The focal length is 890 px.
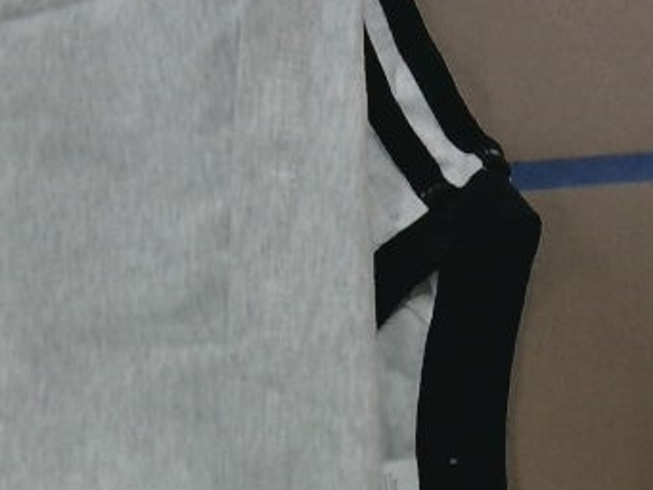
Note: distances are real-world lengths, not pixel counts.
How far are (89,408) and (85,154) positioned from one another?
0.085 metres

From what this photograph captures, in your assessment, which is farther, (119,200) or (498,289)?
(119,200)

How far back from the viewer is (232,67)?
300 millimetres

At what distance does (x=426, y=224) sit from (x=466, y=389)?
2.12 inches

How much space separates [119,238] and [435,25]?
0.126 meters

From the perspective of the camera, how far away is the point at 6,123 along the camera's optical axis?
0.317 m

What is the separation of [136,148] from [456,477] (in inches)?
5.92

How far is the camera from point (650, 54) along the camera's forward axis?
0.934 feet

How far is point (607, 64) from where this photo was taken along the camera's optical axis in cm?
28.6

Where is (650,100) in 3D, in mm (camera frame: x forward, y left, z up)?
(282, -105, 47)

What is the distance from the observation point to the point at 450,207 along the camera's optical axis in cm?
28.0

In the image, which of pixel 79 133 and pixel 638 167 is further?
pixel 79 133

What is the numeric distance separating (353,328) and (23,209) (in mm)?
118

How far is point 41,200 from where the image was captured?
0.309 m

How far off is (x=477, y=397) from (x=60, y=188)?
0.154 meters

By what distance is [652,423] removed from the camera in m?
0.262

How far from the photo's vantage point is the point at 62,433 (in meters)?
0.293

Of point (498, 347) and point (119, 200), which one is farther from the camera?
point (119, 200)

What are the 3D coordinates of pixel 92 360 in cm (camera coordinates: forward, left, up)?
(29.6, 7.5, -3.8)

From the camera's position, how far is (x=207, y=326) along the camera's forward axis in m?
0.292

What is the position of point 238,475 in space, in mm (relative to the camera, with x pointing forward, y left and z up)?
(281, 28, -73)
